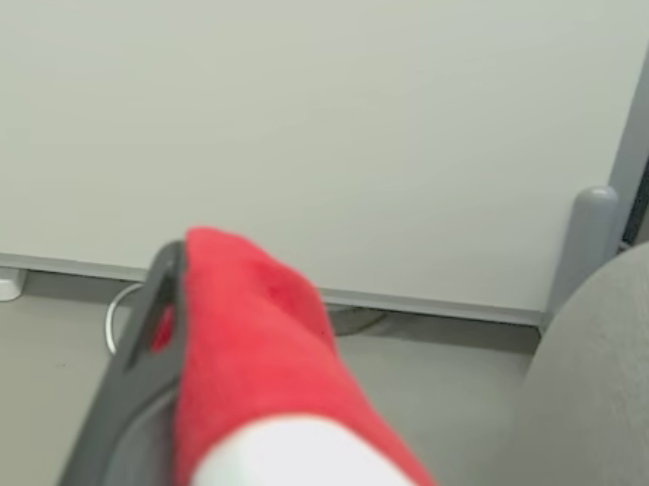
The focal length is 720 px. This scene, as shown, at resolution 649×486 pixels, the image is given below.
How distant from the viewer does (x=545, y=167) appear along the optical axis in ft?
2.399

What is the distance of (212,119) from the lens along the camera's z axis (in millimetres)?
727

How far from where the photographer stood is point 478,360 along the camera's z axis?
2.844ft

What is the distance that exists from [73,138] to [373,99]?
0.327 meters

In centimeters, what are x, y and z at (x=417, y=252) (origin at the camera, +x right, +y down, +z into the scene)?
(9.7, 1.0, 79.5)

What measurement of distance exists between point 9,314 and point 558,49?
696mm

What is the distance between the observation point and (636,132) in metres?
0.707

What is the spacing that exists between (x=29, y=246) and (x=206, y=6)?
0.384 meters

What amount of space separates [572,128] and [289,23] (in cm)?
28.5

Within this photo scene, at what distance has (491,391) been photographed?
0.828m

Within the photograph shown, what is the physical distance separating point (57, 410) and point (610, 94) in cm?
63.6

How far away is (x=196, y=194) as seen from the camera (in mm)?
778

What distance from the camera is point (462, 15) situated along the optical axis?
25.81 inches

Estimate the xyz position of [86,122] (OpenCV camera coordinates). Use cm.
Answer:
(-25.9, -13.1, 73.9)

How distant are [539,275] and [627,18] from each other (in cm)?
27.7

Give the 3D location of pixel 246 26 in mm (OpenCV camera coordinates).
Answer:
(-75, -208, 672)

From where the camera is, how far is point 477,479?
72.8 centimetres

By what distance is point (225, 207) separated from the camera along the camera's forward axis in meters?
0.783
